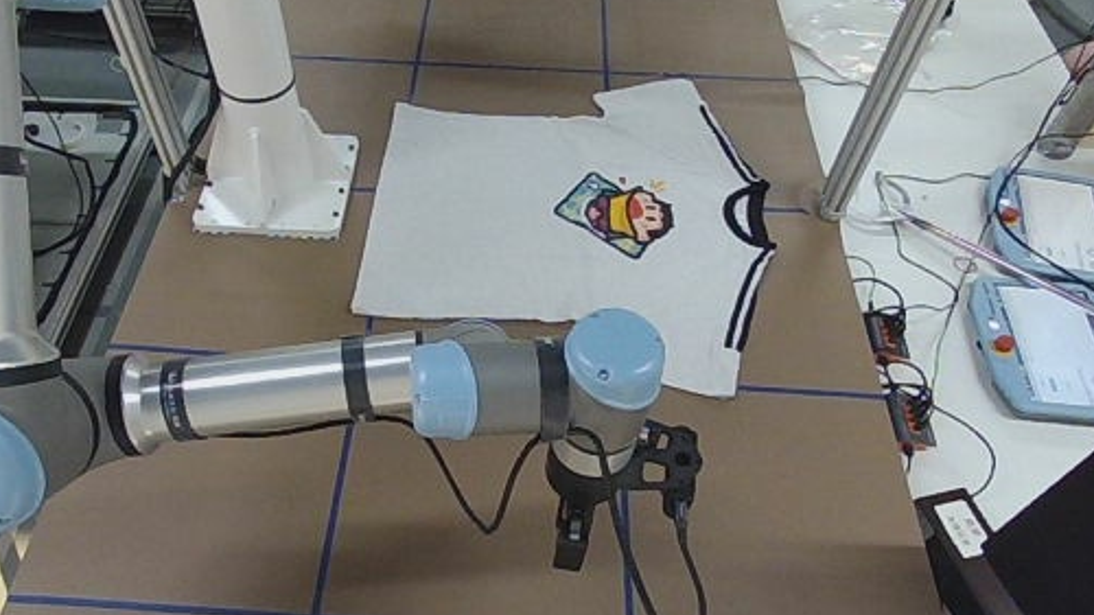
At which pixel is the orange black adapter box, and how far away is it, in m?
(885, 329), 1.383 m
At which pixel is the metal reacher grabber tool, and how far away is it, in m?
(893, 200), 1.620 m
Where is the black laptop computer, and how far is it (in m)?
(1081, 570), 0.880 m
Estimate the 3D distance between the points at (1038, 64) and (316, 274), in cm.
175.6
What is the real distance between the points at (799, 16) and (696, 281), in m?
1.084
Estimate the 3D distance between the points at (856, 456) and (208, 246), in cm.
109.2
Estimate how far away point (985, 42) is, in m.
1.956
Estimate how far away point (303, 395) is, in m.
0.728
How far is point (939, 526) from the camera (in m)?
1.140
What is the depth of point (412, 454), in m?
1.161
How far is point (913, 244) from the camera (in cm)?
155.5
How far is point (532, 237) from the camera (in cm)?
141.3
